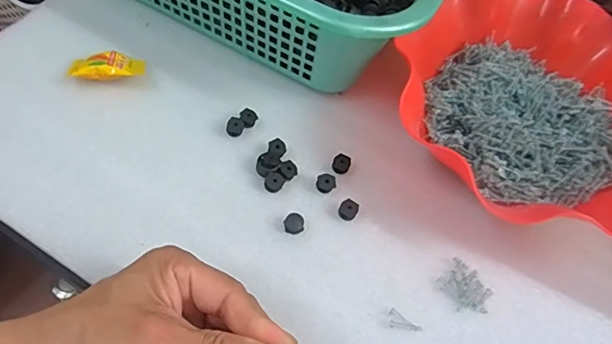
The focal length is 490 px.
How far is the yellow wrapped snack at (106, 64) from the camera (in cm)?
39.5
